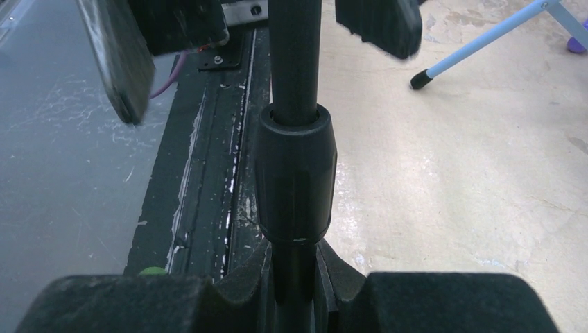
foreground pick, the surface at 408,114 vs the surface at 408,223	The surface at 408,223
farther from viewpoint the surface at 9,196 vs the surface at 449,250	The surface at 9,196
the surface at 161,188 or the surface at 229,111 in front	The surface at 161,188
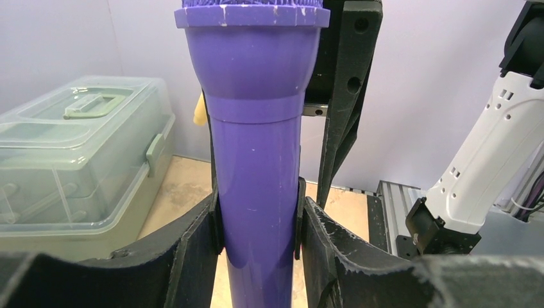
foreground pick, the surface at 283,241 vs the surface at 360,190	The surface at 283,241
farther from viewpoint the surface at 412,231 vs the surface at 493,228	The surface at 493,228
the surface at 478,203 or the surface at 218,173 in front	The surface at 218,173
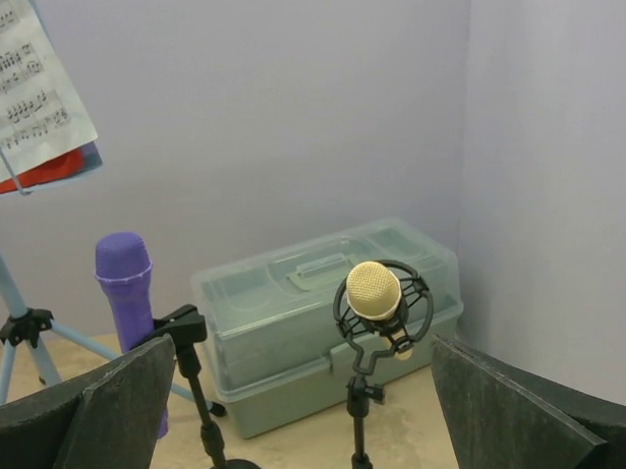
foreground pick, the surface at 450,47 vs the surface at 103,272	The surface at 103,272
farther from viewpoint the surface at 213,244 vs the surface at 15,33	The surface at 213,244
the surface at 374,324 or the surface at 237,92 in front	The surface at 374,324
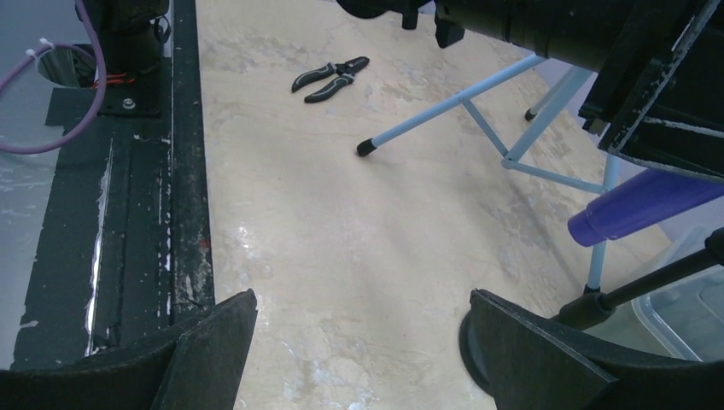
foreground pick, the surface at 457,251 vs the surface at 563,193	The surface at 457,251
farther from viewpoint the surface at 642,145 vs the surface at 231,93	The surface at 231,93
the surface at 80,197 or the surface at 311,171 in front	The surface at 80,197
